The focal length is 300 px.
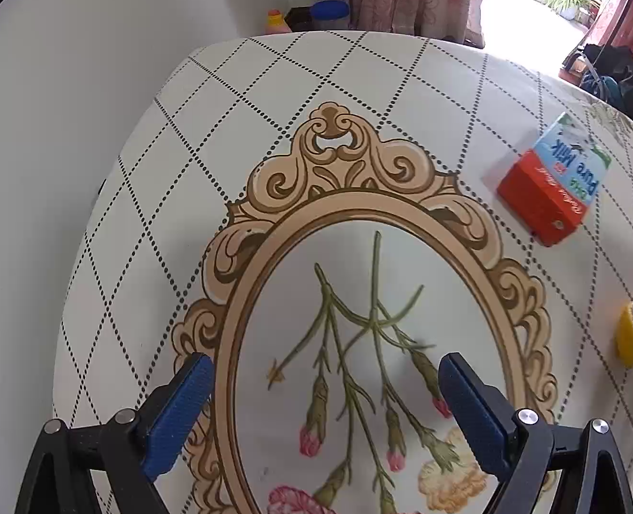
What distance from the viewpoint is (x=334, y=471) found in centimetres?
11.5

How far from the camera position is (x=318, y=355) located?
134 millimetres

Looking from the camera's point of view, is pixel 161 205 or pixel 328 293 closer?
pixel 328 293

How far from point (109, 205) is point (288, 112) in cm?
15.5

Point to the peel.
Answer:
(627, 338)

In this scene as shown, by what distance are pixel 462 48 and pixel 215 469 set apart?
0.371 m

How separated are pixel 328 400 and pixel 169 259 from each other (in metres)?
0.121

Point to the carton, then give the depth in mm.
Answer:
[553, 181], 113 mm

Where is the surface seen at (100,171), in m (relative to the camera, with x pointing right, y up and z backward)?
(-0.361, 0.147, -0.380)

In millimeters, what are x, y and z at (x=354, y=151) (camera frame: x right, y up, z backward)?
(22, 63, -168)

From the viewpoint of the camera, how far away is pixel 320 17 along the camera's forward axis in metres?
0.714

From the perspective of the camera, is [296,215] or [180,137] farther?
[180,137]

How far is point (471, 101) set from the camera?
173 mm

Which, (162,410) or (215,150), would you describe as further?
(215,150)

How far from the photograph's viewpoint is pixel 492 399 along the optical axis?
0.073 meters

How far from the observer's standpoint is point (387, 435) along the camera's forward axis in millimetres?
117

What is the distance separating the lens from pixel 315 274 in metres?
0.147

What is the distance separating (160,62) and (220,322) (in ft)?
1.901

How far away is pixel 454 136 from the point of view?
0.537 ft
